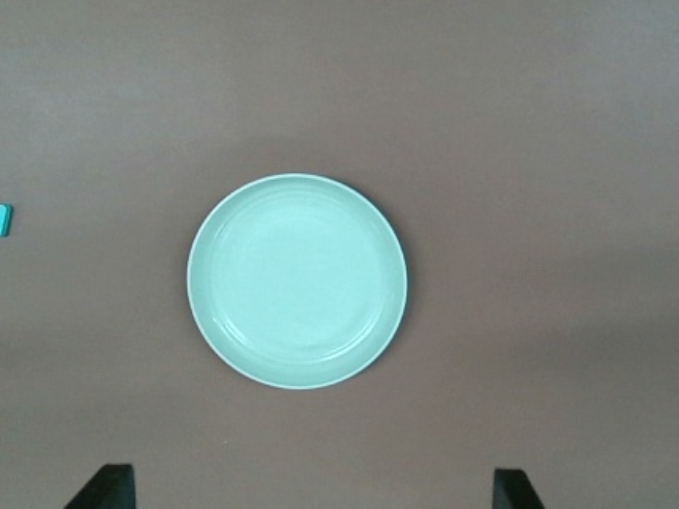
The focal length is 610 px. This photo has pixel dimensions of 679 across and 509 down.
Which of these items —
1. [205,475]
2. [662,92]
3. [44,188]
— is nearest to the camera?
[662,92]

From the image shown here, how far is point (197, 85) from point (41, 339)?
0.29 metres

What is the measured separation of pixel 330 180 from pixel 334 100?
0.07 metres

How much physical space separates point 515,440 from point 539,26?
389 millimetres

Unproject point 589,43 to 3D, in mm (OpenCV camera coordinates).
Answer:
(219, -185, 526)

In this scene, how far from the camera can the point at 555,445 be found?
0.59 meters

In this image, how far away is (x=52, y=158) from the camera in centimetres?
57.1

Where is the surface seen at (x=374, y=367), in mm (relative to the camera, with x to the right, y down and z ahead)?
(34, 110, 588)

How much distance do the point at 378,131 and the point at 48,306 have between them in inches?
14.14

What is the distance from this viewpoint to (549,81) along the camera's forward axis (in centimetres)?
53.3

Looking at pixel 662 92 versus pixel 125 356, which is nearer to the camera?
pixel 662 92

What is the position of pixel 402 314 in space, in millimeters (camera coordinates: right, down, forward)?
(60, 57, 576)

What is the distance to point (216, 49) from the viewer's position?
54.5 cm

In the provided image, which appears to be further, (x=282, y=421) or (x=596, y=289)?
(x=282, y=421)

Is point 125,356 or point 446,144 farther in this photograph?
point 125,356

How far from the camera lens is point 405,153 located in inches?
21.71

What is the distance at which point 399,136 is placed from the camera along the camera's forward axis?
0.55 metres

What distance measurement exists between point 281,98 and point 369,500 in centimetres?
40.2

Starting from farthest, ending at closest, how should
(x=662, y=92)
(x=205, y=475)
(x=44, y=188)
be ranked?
(x=205, y=475), (x=44, y=188), (x=662, y=92)

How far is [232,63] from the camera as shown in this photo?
1.794 feet

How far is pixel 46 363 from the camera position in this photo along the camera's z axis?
0.61m

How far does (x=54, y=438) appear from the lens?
2.038 ft

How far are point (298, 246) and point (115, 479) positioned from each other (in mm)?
429
